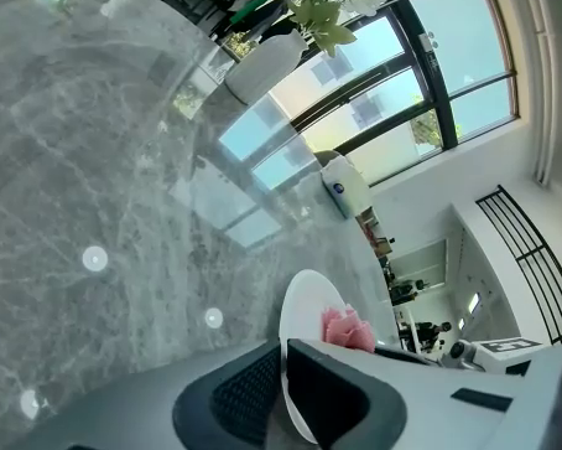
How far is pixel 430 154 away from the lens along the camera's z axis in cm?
279.8

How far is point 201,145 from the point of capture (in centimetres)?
14.7

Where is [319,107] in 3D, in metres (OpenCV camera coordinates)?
(0.589, -1.830, 2.655)

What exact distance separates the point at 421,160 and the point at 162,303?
4.06 m

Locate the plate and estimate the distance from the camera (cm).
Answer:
(305,303), 15.2 cm

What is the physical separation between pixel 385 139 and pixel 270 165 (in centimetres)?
339.9

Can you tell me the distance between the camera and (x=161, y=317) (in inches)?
2.75

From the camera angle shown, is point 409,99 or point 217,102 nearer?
point 217,102

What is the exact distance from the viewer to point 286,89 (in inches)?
99.27

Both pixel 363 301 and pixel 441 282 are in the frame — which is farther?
pixel 441 282

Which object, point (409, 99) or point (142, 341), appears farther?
point (409, 99)

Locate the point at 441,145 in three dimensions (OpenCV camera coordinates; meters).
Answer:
(2.837, -1.506, 2.646)

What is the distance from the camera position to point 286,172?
0.28 m

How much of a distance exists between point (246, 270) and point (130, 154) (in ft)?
0.35

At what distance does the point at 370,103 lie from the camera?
2497 mm

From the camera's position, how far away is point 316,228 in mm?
276

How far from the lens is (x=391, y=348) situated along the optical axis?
0.16 m

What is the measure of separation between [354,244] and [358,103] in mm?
3007
